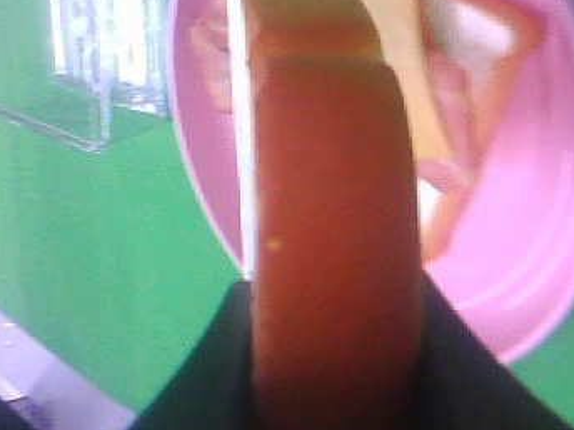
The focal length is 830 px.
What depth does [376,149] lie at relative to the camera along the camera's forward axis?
0.09 meters

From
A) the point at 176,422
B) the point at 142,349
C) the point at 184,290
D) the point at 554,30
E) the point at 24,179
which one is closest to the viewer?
the point at 176,422

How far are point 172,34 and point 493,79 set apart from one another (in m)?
0.16

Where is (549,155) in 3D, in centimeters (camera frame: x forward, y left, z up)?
(29.3, -9.3, 2.1)

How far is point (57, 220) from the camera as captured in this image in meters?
0.57

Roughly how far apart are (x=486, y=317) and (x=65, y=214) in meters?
0.33

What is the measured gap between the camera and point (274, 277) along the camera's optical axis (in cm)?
8.9

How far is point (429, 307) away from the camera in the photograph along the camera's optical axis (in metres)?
0.10

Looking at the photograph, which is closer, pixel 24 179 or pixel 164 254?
pixel 164 254

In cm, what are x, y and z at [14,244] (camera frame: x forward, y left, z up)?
(61.9, 19.7, -2.0)

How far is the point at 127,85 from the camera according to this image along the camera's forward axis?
1.503 ft

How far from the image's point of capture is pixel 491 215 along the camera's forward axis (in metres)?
0.32

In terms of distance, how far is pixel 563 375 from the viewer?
12.46 inches

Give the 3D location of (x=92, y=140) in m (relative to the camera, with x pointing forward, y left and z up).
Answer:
(0.431, 0.100, 0.038)

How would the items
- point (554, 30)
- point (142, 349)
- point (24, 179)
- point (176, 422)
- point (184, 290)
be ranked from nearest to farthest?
1. point (176, 422)
2. point (554, 30)
3. point (184, 290)
4. point (142, 349)
5. point (24, 179)

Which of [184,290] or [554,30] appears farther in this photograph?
[184,290]

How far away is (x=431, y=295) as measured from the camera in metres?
0.11

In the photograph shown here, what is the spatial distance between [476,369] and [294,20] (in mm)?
46

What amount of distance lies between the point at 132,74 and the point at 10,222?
0.21m

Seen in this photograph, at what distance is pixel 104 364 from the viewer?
0.57 m

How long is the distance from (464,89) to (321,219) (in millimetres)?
200

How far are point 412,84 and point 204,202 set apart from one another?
0.14m

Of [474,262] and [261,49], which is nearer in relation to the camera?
[261,49]
